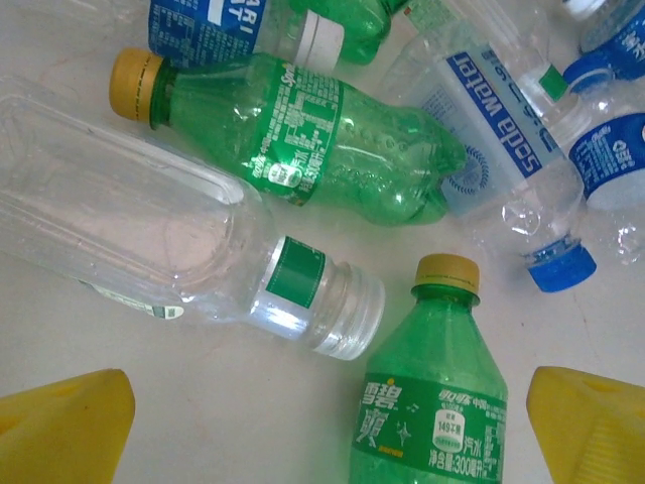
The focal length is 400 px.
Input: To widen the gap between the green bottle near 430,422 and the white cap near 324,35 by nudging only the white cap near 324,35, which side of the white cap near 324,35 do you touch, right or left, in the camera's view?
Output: Right
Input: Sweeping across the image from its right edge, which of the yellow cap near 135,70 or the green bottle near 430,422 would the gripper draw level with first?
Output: The green bottle
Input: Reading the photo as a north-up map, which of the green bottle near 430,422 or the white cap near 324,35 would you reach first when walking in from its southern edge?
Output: The green bottle
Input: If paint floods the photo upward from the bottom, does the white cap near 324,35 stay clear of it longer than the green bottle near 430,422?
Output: Yes
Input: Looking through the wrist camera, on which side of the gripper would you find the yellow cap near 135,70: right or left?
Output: Left
